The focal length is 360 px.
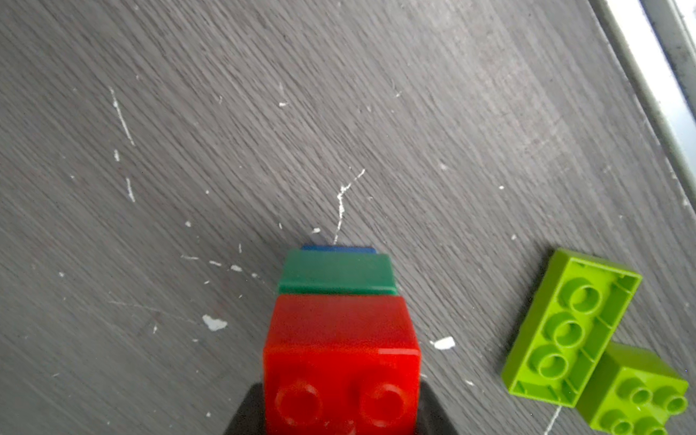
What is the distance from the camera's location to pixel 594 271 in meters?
0.15

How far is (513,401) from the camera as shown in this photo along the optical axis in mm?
184

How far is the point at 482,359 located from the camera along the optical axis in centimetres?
17.6

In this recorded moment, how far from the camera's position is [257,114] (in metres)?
0.14

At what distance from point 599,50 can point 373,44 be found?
84 mm

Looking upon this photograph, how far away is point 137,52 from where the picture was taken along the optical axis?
127 millimetres

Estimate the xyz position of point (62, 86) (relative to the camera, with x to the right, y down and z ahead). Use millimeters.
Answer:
(-108, -46, 129)

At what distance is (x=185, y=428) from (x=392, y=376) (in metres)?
0.16

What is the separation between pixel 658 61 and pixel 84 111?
0.22 m

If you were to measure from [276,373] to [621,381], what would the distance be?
16.2 centimetres

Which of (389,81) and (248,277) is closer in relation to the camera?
(389,81)

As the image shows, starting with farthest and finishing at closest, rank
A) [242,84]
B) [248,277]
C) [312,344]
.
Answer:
[248,277], [242,84], [312,344]

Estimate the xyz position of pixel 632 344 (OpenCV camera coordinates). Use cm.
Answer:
(13.3, 5.6, 17.7)

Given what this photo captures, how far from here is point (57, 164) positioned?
0.451 ft

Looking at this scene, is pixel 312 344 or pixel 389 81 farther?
pixel 389 81

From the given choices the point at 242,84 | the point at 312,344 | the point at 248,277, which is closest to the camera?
the point at 312,344

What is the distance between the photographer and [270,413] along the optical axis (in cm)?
7.2

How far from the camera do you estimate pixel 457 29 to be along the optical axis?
0.429 ft

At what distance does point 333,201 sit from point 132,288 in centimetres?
9.6

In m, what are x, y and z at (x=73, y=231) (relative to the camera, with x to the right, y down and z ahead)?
(-0.116, 0.006, 0.146)

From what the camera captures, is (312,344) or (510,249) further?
(510,249)

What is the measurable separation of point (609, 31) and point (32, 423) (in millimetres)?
304

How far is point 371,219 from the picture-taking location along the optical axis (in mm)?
151
